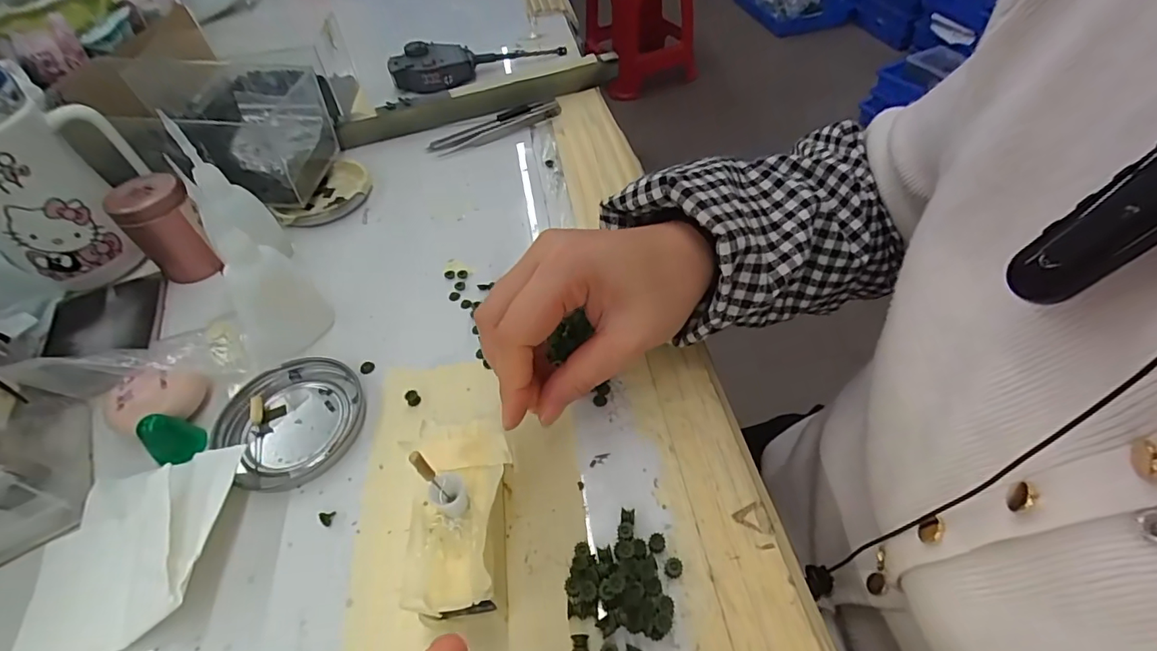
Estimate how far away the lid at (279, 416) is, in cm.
28.8
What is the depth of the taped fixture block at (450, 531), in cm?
22.9
